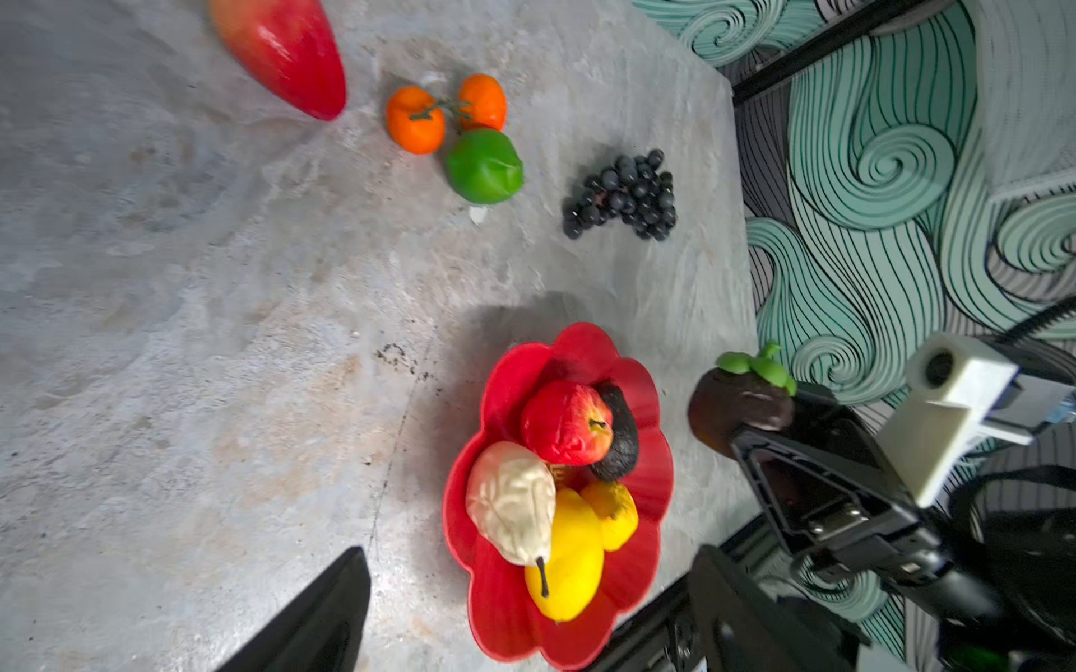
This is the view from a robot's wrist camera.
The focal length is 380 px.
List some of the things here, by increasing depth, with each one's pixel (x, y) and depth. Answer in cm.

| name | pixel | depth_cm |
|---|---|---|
| red mango | [290, 47] | 21.5 |
| red flower-shaped bowl | [505, 624] | 27.6 |
| orange tomato | [418, 136] | 28.0 |
| yellow lemon | [574, 568] | 28.8 |
| green lime | [485, 167] | 28.9 |
| red apple | [567, 423] | 29.1 |
| orange tomato | [481, 97] | 30.0 |
| yellow lemon | [613, 505] | 33.6 |
| dark avocado | [622, 457] | 33.9 |

